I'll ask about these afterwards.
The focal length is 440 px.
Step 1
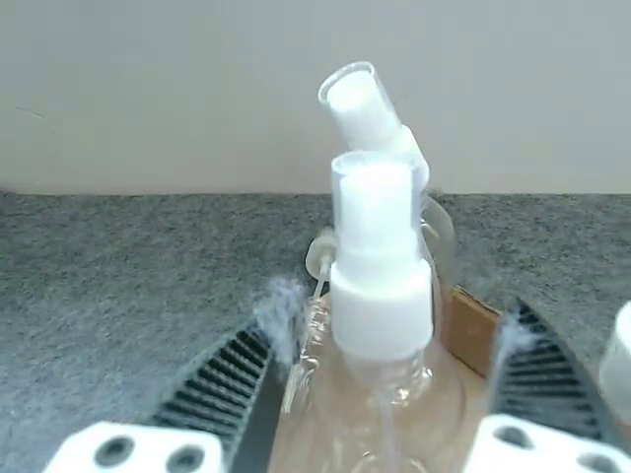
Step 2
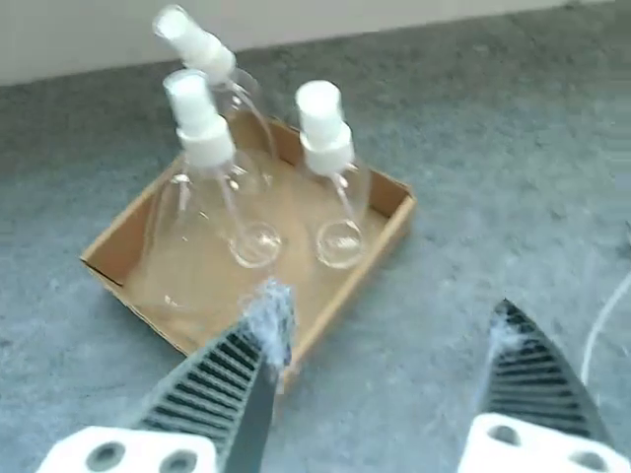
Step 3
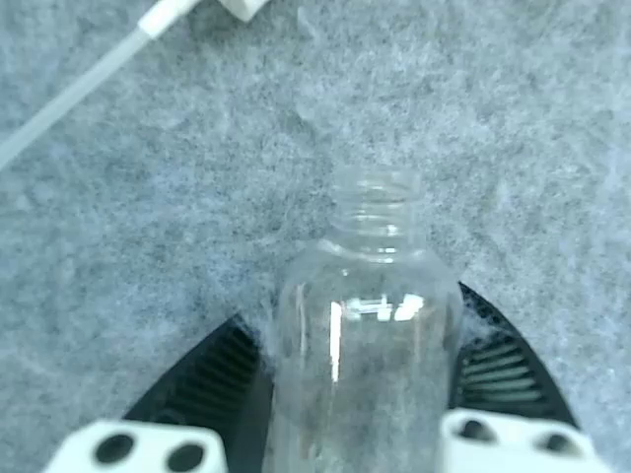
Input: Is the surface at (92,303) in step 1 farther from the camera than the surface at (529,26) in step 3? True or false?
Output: True
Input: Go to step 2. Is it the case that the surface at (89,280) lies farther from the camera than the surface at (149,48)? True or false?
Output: False
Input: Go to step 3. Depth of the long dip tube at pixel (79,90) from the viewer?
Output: 93 mm
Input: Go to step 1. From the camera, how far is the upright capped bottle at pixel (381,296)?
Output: 95 mm
